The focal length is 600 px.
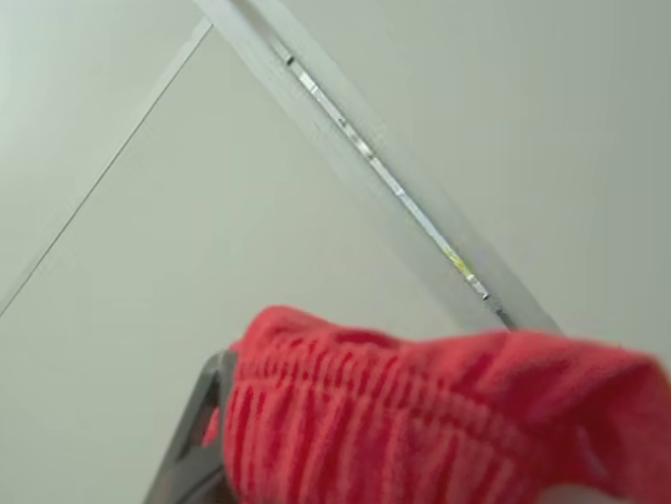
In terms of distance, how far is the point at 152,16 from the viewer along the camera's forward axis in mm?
773

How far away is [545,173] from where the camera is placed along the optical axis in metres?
0.63

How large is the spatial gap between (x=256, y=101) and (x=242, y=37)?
7.4 centimetres

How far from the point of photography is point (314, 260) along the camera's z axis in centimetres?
70.4

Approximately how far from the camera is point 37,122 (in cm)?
85.1

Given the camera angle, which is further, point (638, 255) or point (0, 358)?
point (0, 358)

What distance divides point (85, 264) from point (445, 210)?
1.673 feet

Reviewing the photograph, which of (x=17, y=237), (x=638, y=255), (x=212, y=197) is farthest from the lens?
(x=17, y=237)

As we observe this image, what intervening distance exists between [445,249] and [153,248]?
0.38 m

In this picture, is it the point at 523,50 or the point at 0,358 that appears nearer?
the point at 523,50

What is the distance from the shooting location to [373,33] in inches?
27.22

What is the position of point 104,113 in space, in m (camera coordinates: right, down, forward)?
(-0.316, -0.192, 0.803)

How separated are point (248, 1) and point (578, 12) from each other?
34.6cm

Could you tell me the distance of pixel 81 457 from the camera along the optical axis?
2.760 feet

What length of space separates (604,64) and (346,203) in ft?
0.89

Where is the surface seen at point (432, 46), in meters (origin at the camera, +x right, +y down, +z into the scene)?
(0.097, -0.210, 0.668)

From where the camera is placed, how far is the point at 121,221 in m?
0.81

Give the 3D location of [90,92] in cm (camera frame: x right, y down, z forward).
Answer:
(-34.0, -22.3, 81.3)

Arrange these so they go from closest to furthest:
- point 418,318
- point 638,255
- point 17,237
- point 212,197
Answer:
1. point 638,255
2. point 418,318
3. point 212,197
4. point 17,237

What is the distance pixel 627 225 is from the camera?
60.4 cm

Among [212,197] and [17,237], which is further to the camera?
[17,237]

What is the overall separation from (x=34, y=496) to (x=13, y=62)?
69.4 centimetres

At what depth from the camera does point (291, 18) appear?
71.8 cm
